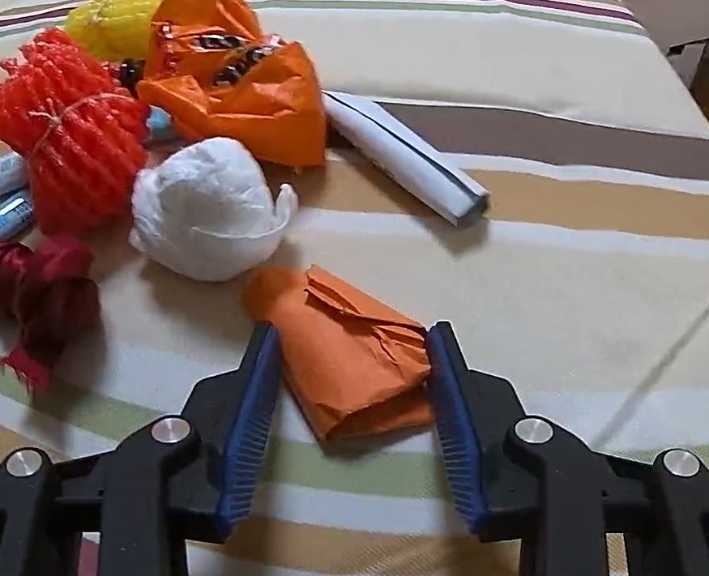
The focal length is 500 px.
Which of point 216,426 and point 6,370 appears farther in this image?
point 6,370

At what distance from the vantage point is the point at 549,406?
12.3 centimetres

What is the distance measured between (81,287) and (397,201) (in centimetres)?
10.2

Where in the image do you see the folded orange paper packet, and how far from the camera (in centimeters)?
(352, 360), 12.1 centimeters

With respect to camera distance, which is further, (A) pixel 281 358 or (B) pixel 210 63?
(B) pixel 210 63

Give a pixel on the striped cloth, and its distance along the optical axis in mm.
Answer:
(558, 210), 159 mm

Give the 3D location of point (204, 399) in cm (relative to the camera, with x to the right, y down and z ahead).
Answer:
(-2.9, 2.3, 9.4)

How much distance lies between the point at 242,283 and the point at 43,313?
0.06 m

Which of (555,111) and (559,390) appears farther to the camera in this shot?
(555,111)

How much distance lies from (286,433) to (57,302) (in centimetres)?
6.8

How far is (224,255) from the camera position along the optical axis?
128mm

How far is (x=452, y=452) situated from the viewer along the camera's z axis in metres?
0.09

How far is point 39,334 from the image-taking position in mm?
116

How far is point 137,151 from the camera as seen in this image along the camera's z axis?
5.68 inches

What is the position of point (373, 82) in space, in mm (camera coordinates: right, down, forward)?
(8, -89, 204)

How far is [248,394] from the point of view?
96mm

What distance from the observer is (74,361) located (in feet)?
0.43

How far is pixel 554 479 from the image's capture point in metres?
0.07

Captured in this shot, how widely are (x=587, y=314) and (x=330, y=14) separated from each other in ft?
0.69
